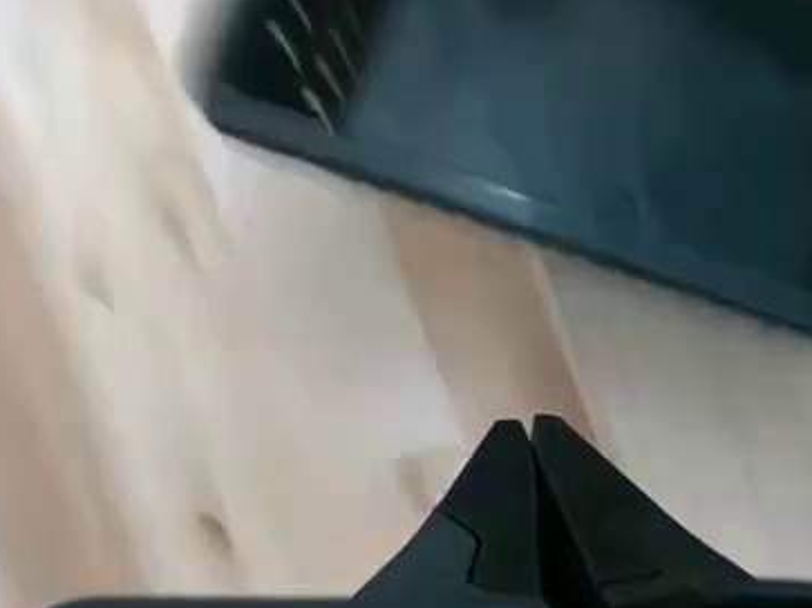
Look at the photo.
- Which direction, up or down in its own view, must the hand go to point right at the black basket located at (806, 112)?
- up
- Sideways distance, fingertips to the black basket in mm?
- 84 mm right
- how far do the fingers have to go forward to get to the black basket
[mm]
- approx. 103 mm
